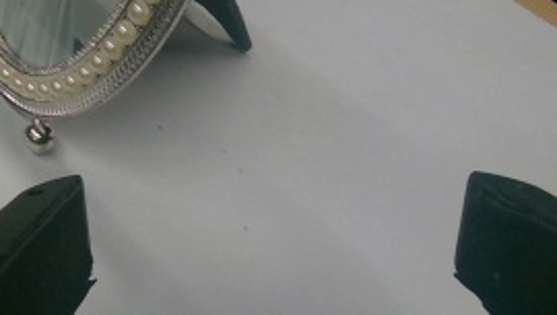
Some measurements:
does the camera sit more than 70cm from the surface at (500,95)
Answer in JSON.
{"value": false}

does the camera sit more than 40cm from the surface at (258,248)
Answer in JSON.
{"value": false}

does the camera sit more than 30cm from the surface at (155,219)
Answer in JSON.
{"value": false}

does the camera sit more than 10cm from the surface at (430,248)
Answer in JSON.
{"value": true}

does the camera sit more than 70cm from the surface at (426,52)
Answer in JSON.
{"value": false}

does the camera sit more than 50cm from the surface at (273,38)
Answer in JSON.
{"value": false}

